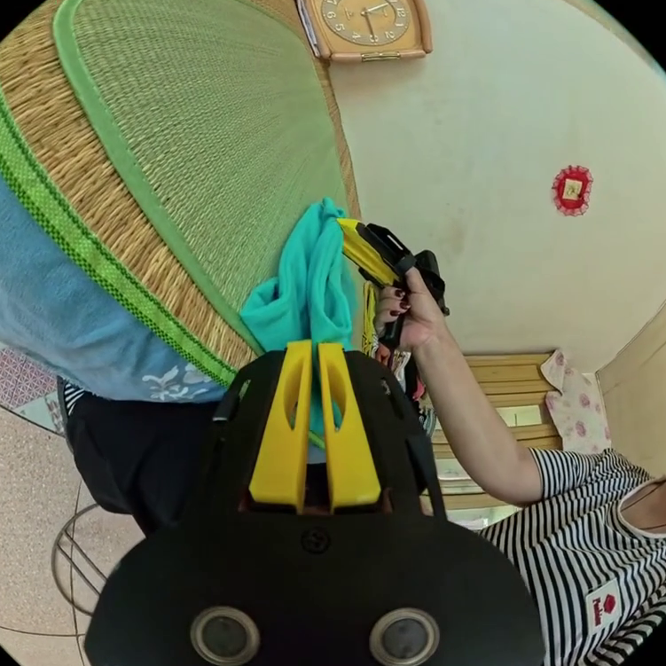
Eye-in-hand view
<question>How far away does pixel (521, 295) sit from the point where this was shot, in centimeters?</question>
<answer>141.8cm</answer>
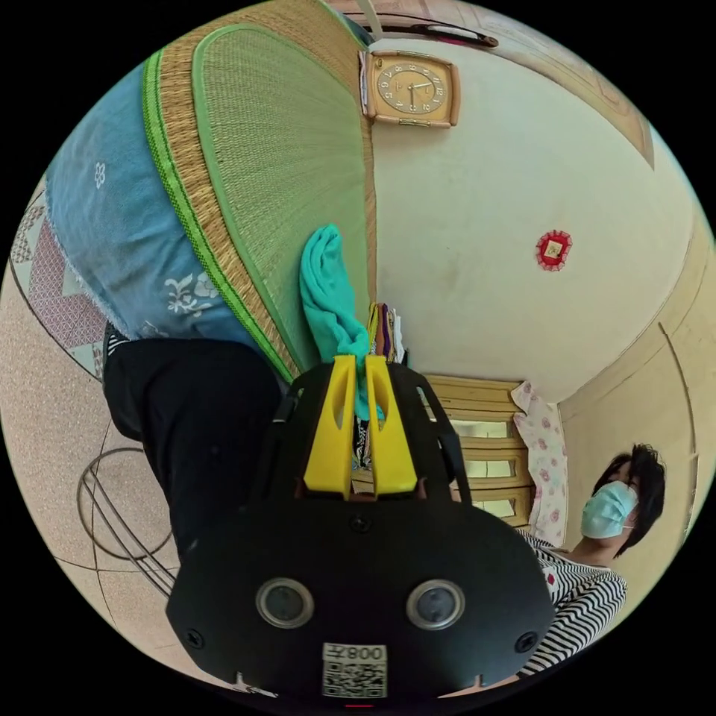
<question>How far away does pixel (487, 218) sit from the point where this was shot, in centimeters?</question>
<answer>84.6cm</answer>
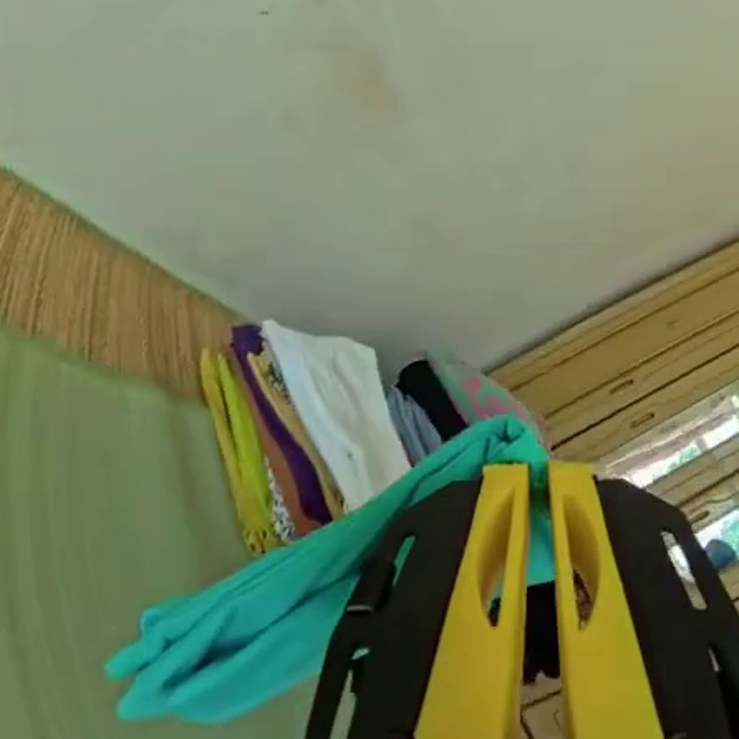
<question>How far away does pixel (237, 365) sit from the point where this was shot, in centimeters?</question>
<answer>86.9cm</answer>
